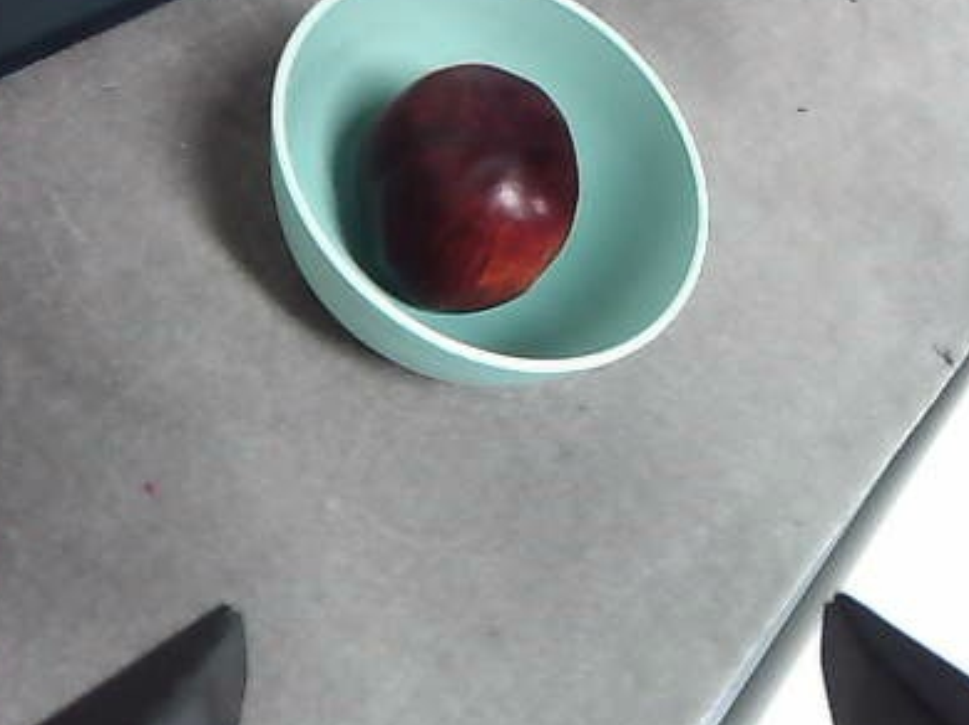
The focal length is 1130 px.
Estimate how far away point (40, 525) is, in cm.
26.1
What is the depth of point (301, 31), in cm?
27.7
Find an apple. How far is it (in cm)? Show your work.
Position in the image: (473, 175)
Edges: (470, 65), (470, 309)
Apparent size = 309 − 65 = 244 px
Physical size ≈ 6.4 cm
Distance = focal length × physical size / apparent size = 1130 × 6.4 / 244 = 29.6 cm
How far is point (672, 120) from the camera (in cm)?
32.3
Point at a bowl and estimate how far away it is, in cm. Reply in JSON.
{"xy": [401, 23], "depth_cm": 31.6}
